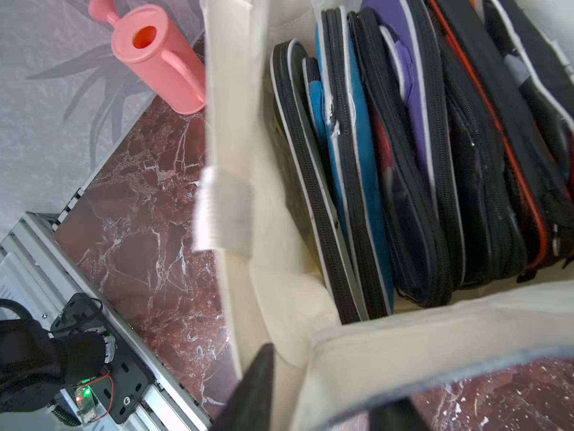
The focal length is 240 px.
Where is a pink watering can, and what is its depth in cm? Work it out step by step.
Position in the image: (151, 47)
Edges: (128, 67), (179, 31)
Span in the image = sqrt((179 - 128)^2 + (67 - 31)^2) = 62 px
Actual span: about 8.8 cm
Distance from the camera = focal length * actual span / span in the image = 240 * 8.8 / 62 = 34.1 cm
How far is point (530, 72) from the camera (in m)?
0.16
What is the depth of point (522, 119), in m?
0.15
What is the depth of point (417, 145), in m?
0.17
